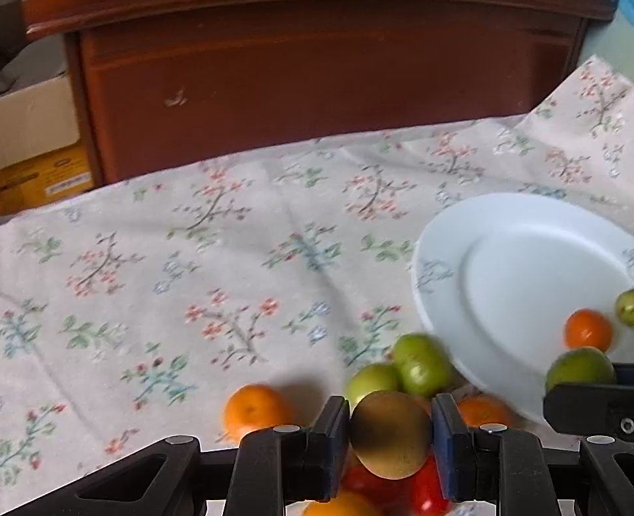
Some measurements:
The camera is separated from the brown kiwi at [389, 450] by 13.2 centimetres.
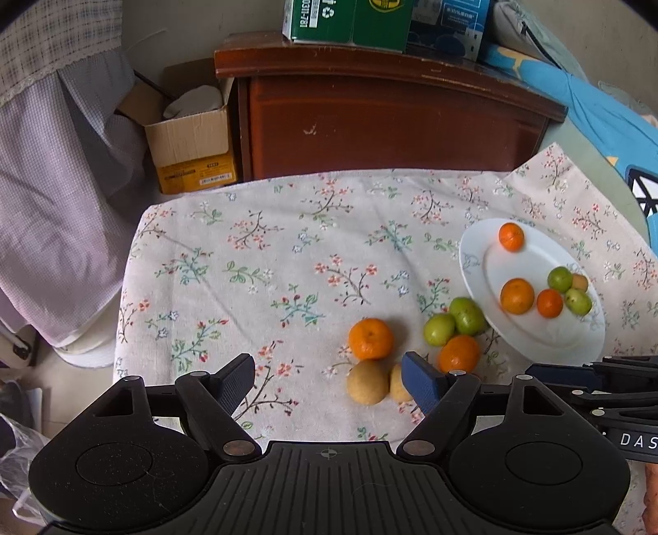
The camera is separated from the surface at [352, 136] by 32.0 centimetres.
